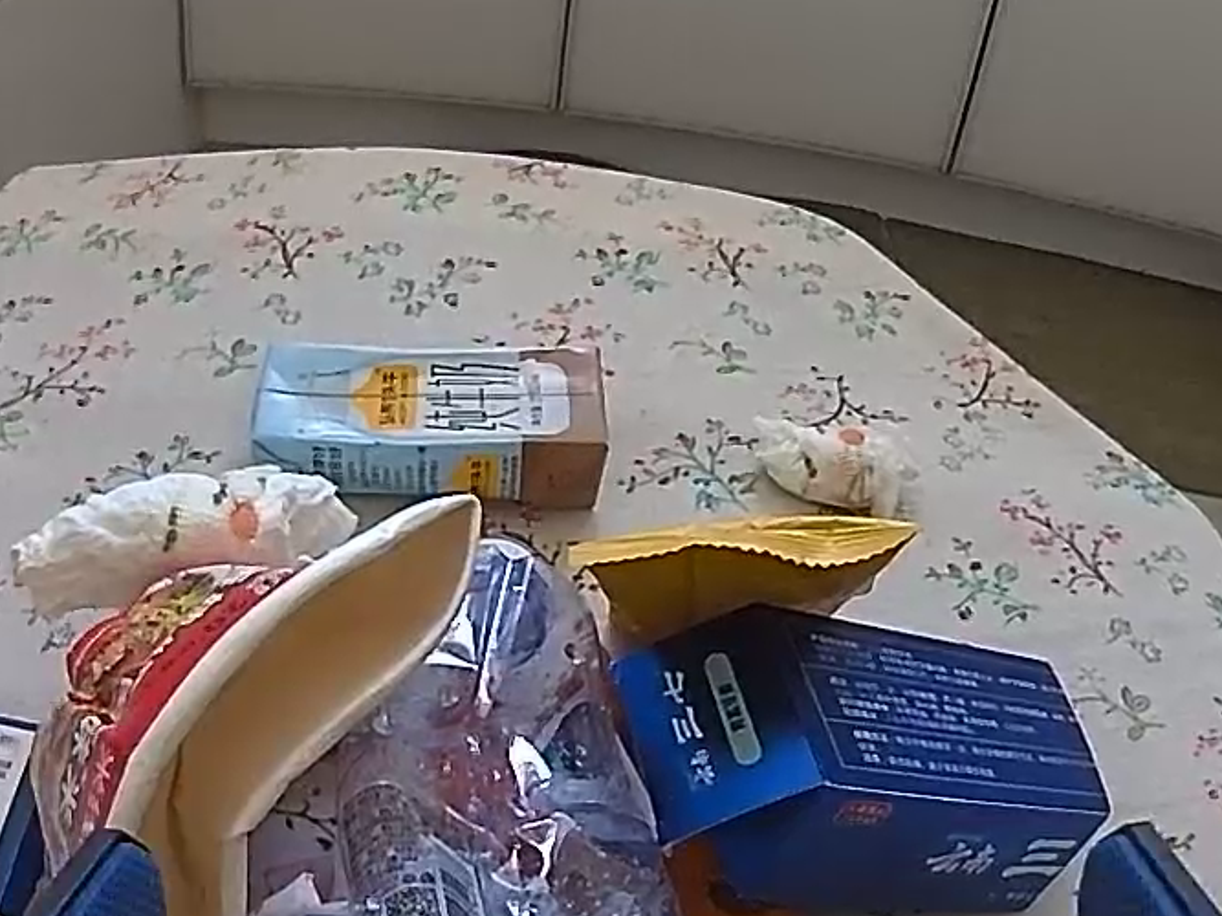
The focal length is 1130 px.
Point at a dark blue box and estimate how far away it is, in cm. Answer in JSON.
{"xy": [867, 763], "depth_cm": 24.6}
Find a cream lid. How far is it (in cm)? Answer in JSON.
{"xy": [262, 726], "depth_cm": 20.3}
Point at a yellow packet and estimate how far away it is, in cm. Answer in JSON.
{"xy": [748, 561], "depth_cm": 24.3}
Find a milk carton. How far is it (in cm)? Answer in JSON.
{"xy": [427, 424], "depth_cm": 37.2}
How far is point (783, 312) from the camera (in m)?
0.50
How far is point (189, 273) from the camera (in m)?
0.47
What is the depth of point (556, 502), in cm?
38.9
